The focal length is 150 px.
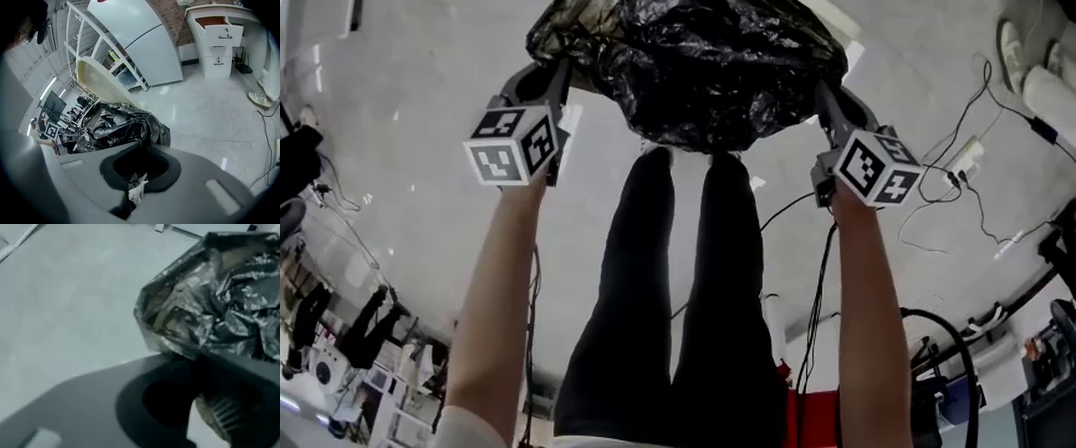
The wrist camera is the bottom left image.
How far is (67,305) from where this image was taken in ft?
2.322

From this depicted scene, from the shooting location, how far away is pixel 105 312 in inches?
27.34

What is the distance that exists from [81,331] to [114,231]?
2.239ft

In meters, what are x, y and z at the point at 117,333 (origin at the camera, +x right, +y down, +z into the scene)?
(-0.094, -0.011, 0.667)

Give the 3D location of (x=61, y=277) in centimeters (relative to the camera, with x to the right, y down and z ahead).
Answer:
(-43.2, -27.3, 75.3)

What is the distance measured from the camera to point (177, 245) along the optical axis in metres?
0.806

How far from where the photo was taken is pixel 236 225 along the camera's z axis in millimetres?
595

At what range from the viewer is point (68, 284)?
0.739 meters

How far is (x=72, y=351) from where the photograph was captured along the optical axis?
0.654 m

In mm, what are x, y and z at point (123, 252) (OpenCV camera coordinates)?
(-124, -470, 794)

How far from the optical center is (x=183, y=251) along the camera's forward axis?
78.7 cm

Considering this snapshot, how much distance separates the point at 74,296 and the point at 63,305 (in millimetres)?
67

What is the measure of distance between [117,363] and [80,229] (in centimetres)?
89.3

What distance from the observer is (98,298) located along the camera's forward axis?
716 mm

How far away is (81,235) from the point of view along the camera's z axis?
0.848 metres

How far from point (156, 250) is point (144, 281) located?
254 millimetres
